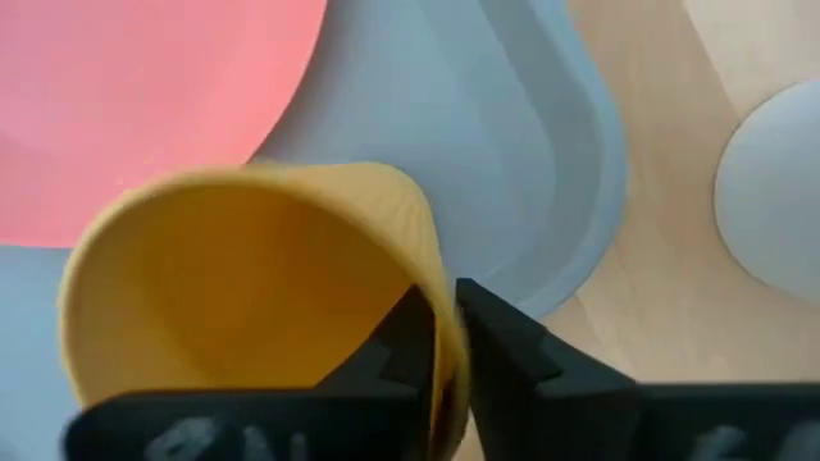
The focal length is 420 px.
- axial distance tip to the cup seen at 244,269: 16 millimeters
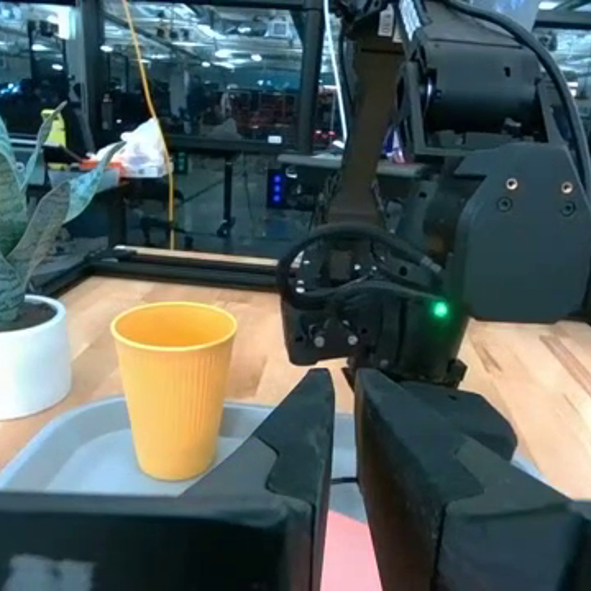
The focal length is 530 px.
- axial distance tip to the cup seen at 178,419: 202 millimeters
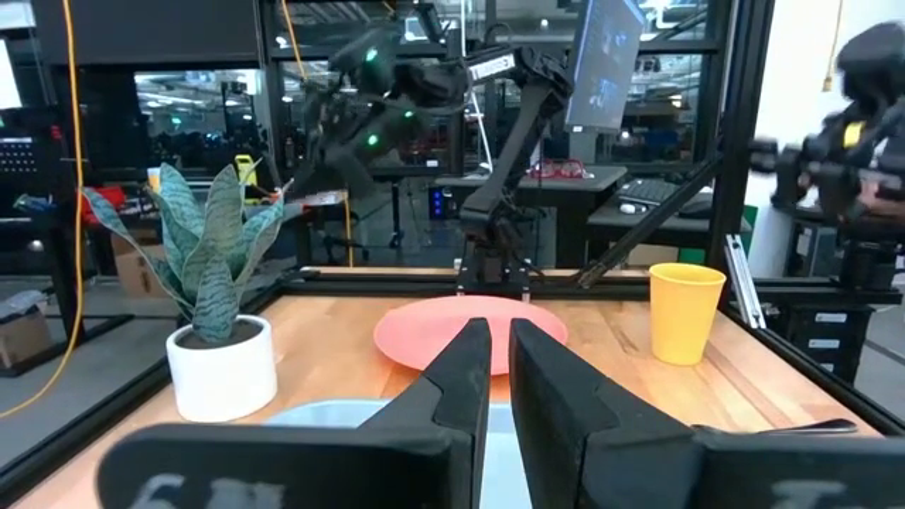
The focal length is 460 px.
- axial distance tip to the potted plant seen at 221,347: 294 millimeters
